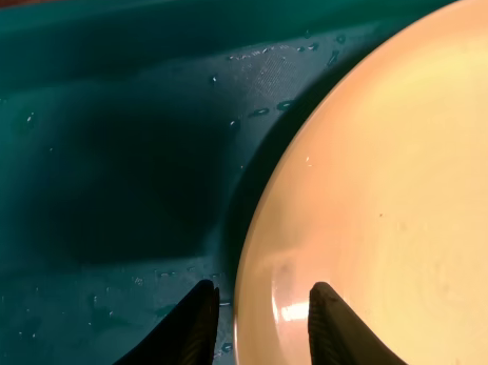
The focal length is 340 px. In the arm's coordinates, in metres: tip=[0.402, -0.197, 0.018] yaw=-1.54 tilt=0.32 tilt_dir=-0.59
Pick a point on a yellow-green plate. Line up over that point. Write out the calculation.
Yellow-green plate: pixel (431, 176)
Where the gripper would land: (253, 276)
Offset right in the picture ≈ 0.060 m
Offset up in the picture ≈ 0.030 m
Picture right, in the arm's axes = (cos(yaw), sin(yaw)) = (cos(-1.54), sin(-1.54)) = (0.031, -1.000)
Picture up, in the arm's axes = (-sin(yaw), cos(yaw)) = (1.000, 0.031)
Move = offset right · picture right + offset up · picture up = 0.060 · (0.031, -1.000) + 0.030 · (1.000, 0.031) = (0.032, -0.059) m
Goal = tip + move = (0.402, -0.197) + (0.032, -0.059) = (0.434, -0.256) m
Distance to move = √(0.032² + (-0.059)²) = 0.067 m
Lined up before the move (within 0.02 m)? 0.067 ≥ 0.02, so no
